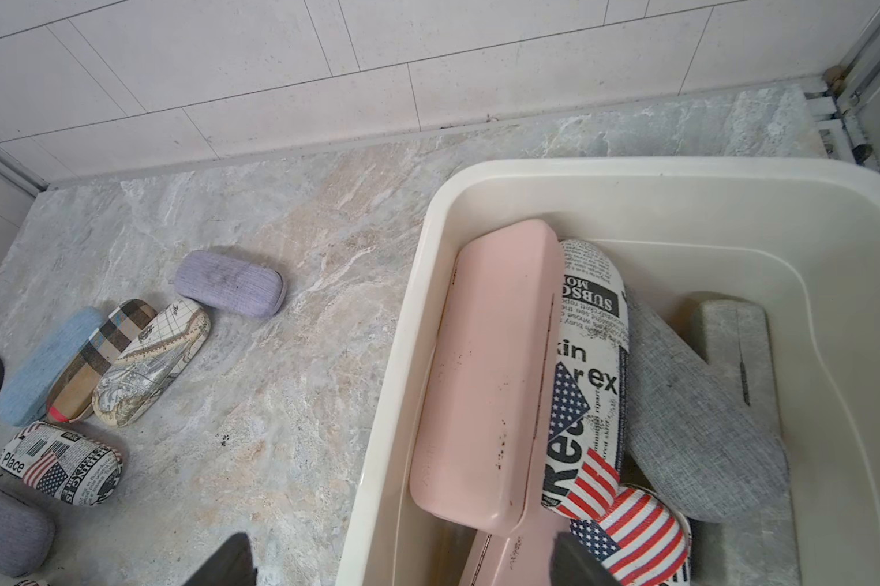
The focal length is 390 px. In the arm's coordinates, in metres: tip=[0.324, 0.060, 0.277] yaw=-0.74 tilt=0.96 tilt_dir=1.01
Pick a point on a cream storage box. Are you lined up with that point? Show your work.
Cream storage box: pixel (637, 169)
Where the gripper would land, going straight down: (468, 545)
Error right in the picture ≈ 0.121 m
Error up in the picture ≈ 0.181 m
Picture right, in the arm's axes = (cos(yaw), sin(yaw)) = (cos(-0.74), sin(-0.74)) = (0.738, -0.674)
Picture up, in the arm's axes = (-sin(yaw), cos(yaw)) = (0.674, 0.738)
Move = error right × picture right + error up × picture up = 0.121 × (0.738, -0.674) + 0.181 × (0.674, 0.738) = (0.211, 0.052) m
Target = tip + move = (0.324, 0.060) + (0.211, 0.052) = (0.535, 0.112) m
Distance to move = √(0.211² + 0.052²) = 0.217 m
Lined up (within 0.02 m)? 0.217 ≥ 0.02, so no
